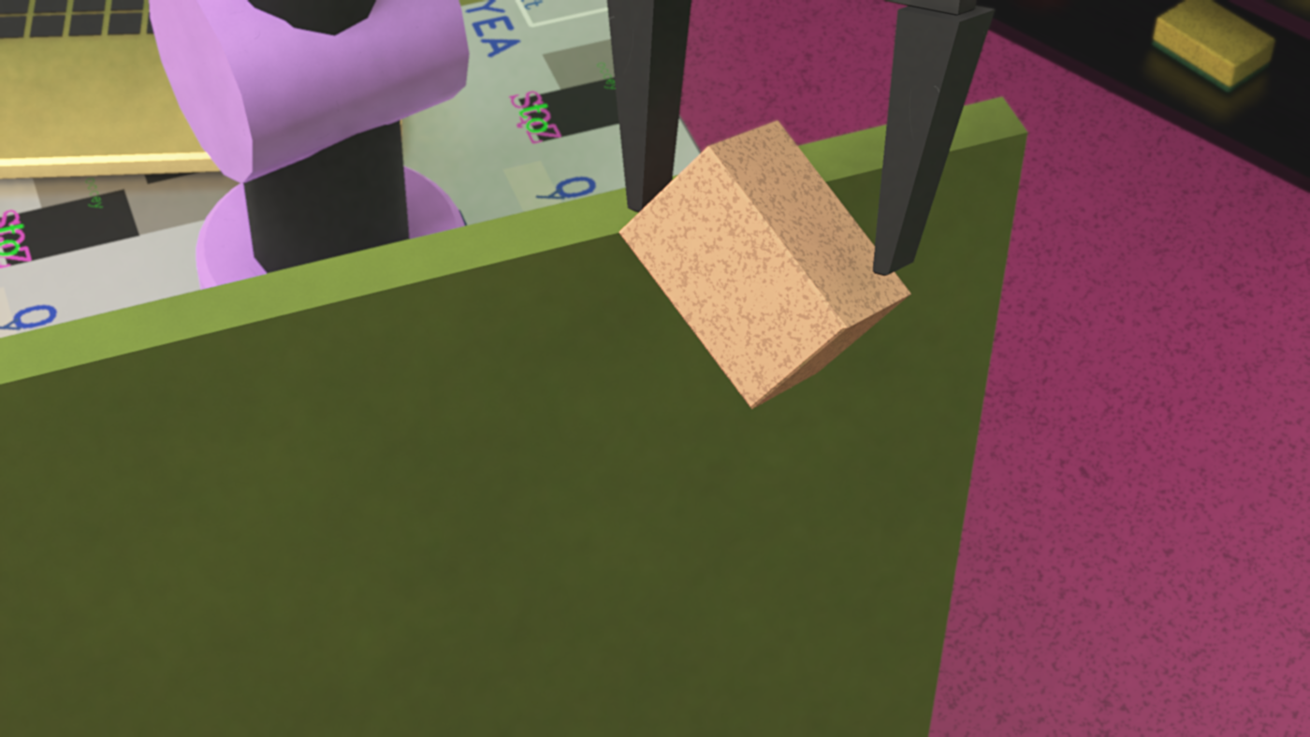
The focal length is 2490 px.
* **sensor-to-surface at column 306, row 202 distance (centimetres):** 103.6
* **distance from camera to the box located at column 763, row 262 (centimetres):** 71.5
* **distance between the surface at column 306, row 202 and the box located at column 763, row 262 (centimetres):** 36.8
